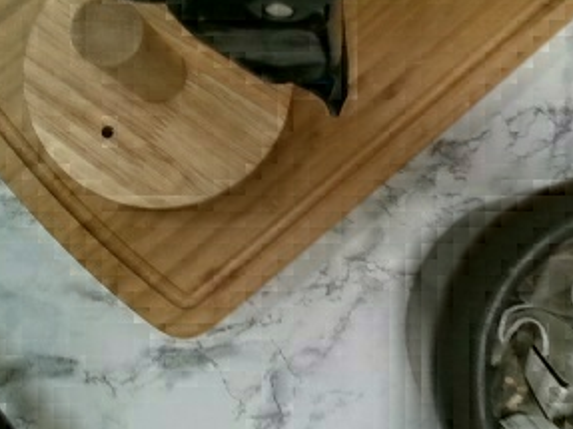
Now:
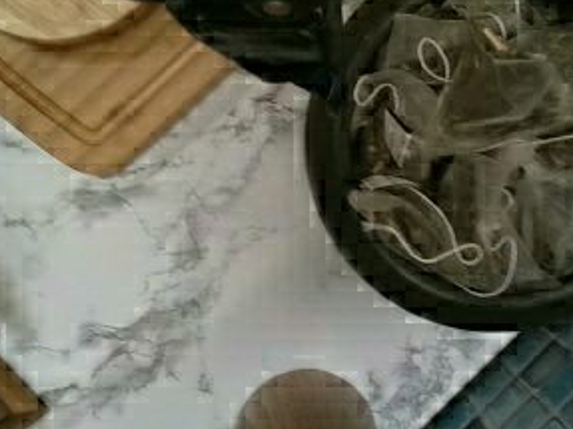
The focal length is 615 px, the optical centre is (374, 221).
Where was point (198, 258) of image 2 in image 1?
[280, 423]
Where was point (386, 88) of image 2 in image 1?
[530, 323]
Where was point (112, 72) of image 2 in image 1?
[209, 234]
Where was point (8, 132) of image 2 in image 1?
[98, 287]
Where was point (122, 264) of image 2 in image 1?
[202, 426]
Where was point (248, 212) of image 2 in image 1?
[335, 375]
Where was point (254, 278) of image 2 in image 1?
out of view
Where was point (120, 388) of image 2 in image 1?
out of view
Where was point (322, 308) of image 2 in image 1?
out of view
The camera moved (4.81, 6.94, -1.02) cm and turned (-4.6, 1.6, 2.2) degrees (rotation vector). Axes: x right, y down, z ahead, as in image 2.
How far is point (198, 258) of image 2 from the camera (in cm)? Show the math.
Match in image 1: (280, 423)
Lens distortion: small
Without the rotation = (280, 423) rotated by (4.6, -1.6, -2.2) degrees = (271, 374)
Parallax in y = 374 - 258 = 116 px
Pixels from centre = 374 - 221 = 153 px
Depth = (focal length * move down - pixels from centre * move ahead) / parallax = (615 * 6.94 - 153 * (-1.02)) / 116 = (4268.1 - (-156.06)) / 116 = 4424.16 / 116 = 38.1 cm
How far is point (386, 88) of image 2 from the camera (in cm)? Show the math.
Match in image 1: (530, 323)
Lens distortion: small
Without the rotation = (530, 323) rotated by (4.6, -1.6, -2.2) degrees = (513, 267)
Parallax in y = 267 - 88 = 179 px
Pixels from centre = 267 - 221 = 46 px
Depth = (focal length * move down - pixels from centre * move ahead) / parallax = (615 * 6.94 - 46 * (-1.02)) / 179 = (4268.1 - (-46.92)) / 179 = 4315.02 / 179 = 24.1 cm
